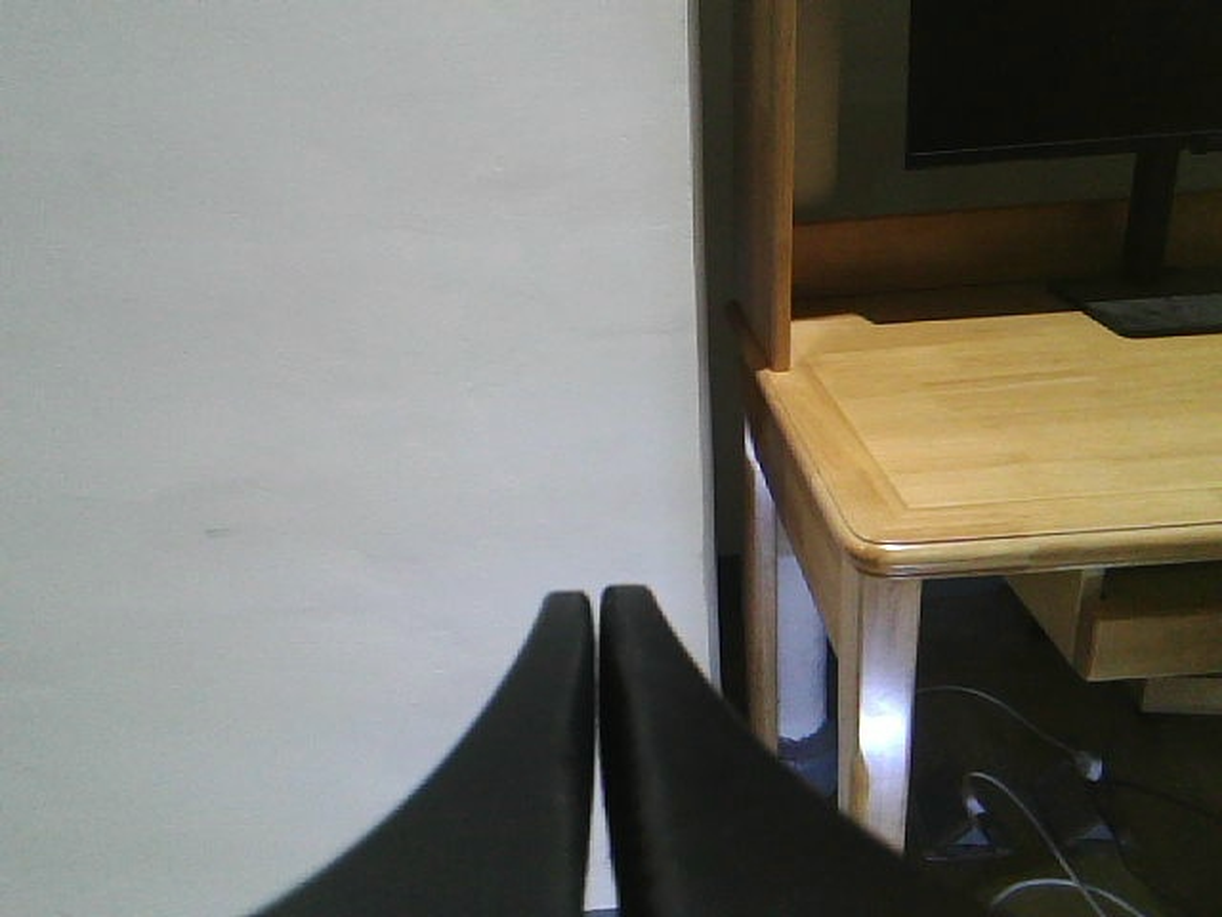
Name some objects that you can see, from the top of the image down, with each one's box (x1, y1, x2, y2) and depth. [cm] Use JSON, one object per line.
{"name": "black monitor", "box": [907, 0, 1222, 334], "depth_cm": 79.2}
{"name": "white cable", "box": [916, 684, 1104, 781], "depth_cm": 131.5}
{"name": "black power adapter", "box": [1031, 760, 1115, 848], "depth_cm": 127.0}
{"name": "black power adapter", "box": [915, 768, 1012, 862], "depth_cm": 123.6}

